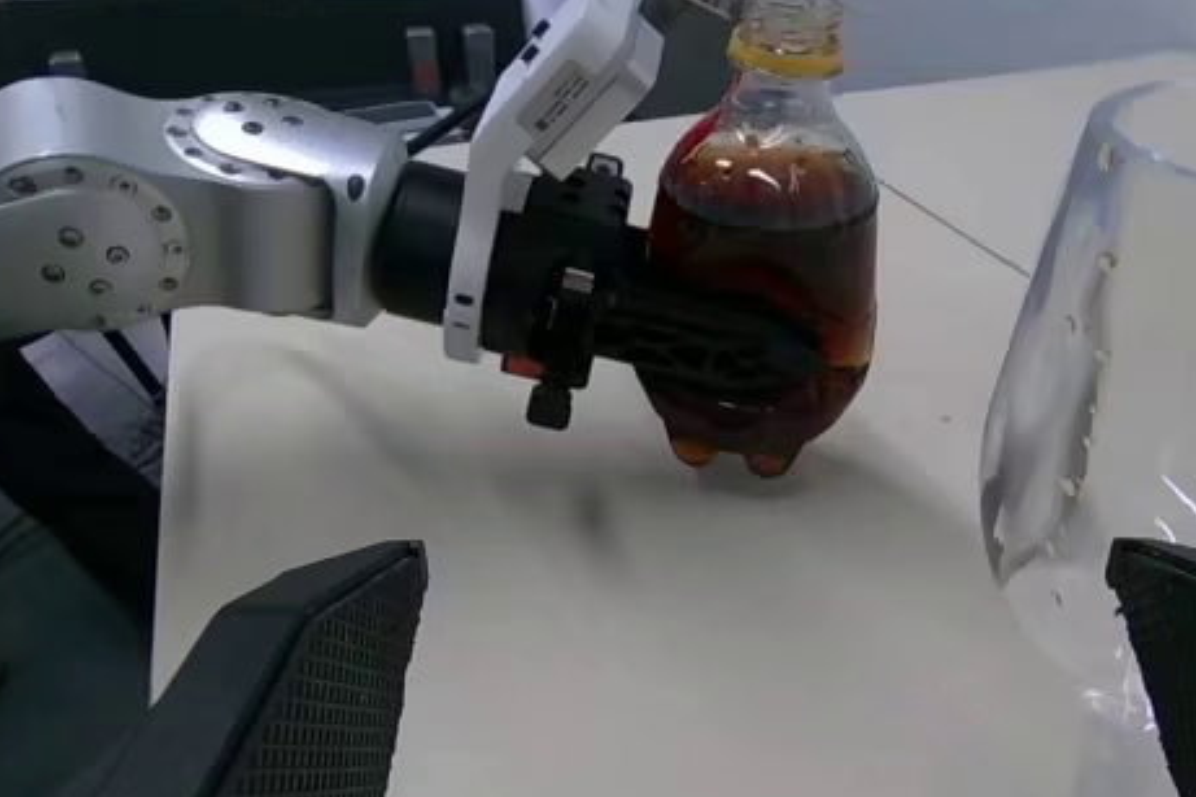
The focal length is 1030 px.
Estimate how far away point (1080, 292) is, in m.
0.139
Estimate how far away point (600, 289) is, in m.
0.293
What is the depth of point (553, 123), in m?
0.276
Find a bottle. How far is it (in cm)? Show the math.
Position in the image: (766, 208)
Edges: (652, 224), (875, 235)
Apparent span = sqrt((875 - 652)^2 + (235 - 224)^2) = 223 px
True span: about 6.7 cm
Depth = focal length * true span / apparent span = 1030 * 6.7 / 223 = 30.9 cm
